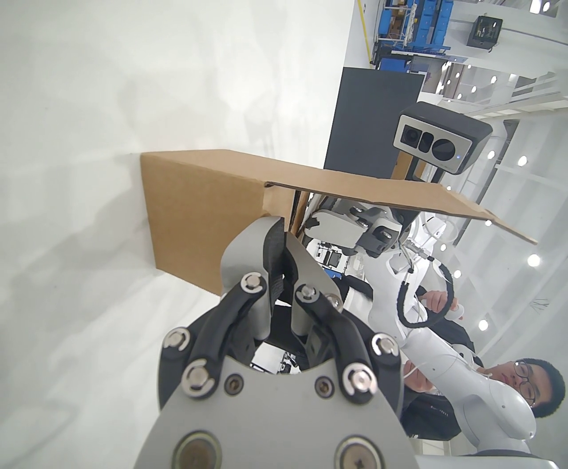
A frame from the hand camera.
I'm trying to tell which is farther from the camera, point (x=52, y=290) or point (x=161, y=100).

point (x=161, y=100)

I'm trying to tell which is farther from the camera, point (x=353, y=42) or point (x=75, y=298).

point (x=353, y=42)

I'm trying to tell which is farther from the camera, the carton at (x=200, y=214) or point (x=335, y=216).

point (x=335, y=216)

I'm trying to tell which is farther from the camera, point (x=107, y=382) or point (x=194, y=183).

point (x=107, y=382)

